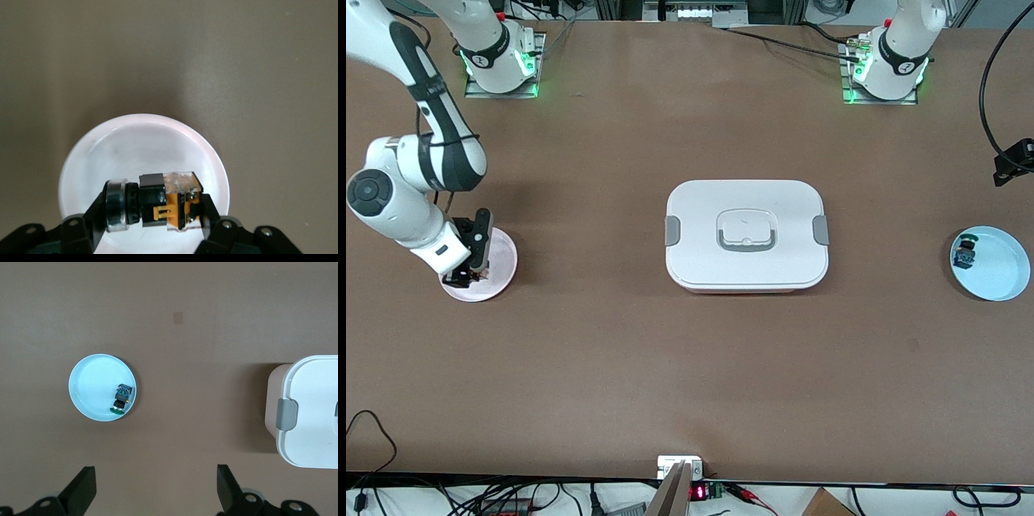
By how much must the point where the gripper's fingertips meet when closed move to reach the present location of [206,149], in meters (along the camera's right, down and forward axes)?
(0.049, -0.037, 0.056)

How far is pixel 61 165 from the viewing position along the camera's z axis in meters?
0.237

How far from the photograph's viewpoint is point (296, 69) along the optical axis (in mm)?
219

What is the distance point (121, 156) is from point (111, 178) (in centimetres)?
2.9

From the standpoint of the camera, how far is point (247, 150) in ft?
0.762

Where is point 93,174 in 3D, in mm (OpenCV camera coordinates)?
(-87, 54, 233)

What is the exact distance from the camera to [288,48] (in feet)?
0.710

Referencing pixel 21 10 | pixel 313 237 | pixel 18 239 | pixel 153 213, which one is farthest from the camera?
pixel 313 237

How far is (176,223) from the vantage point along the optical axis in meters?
0.137

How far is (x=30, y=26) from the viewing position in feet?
0.710

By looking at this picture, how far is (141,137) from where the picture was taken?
22.6 centimetres

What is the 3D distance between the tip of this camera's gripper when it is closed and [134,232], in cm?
10.8

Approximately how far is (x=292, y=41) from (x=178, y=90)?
0.433ft

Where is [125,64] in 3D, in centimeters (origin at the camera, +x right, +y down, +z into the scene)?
(-4.9, -6.9, 22.1)

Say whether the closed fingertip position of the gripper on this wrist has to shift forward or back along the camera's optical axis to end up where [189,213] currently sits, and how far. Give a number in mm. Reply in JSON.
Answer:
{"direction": "back", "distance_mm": 25}

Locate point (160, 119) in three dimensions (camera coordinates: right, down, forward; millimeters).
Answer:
(-11, -10, 215)

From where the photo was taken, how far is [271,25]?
0.213 meters

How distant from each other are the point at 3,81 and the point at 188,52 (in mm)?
207

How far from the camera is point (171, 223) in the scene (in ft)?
0.453

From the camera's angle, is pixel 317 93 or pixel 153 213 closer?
pixel 153 213

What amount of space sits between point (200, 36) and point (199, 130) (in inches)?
3.98

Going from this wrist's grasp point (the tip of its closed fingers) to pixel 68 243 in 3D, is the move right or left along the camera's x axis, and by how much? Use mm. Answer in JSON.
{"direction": "left", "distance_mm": 36}

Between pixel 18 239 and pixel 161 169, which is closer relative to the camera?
pixel 18 239

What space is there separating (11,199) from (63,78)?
0.160m

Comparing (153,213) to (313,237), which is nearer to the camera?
(153,213)

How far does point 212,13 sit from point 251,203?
0.218 metres

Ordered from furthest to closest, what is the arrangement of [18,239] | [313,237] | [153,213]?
1. [313,237]
2. [153,213]
3. [18,239]
